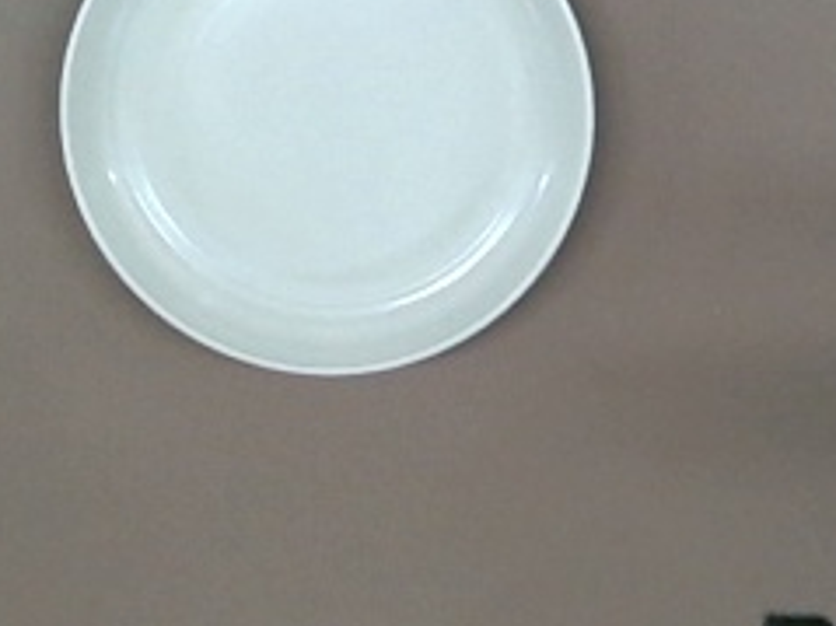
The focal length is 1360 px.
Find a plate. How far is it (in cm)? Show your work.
Pixel: (327, 92)
Edges: (61, 111), (592, 111)
Apparent size = 592 - 61 = 531 px
Physical size ≈ 19.9 cm
Depth = focal length × physical size / apparent size = 1360 × 19.9 / 531 = 51.0 cm
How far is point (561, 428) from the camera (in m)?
0.56
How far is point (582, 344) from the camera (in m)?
0.55
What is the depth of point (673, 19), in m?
0.52
